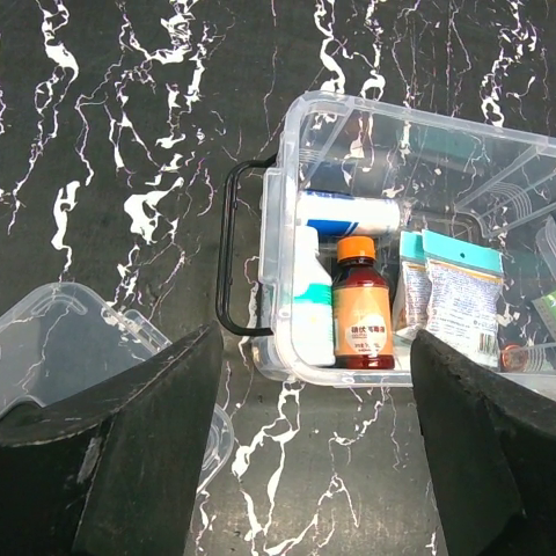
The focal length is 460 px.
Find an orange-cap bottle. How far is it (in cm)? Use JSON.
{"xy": [359, 286], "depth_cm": 32.5}
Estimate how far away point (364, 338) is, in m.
0.317
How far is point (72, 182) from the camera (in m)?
0.328
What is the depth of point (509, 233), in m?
0.403
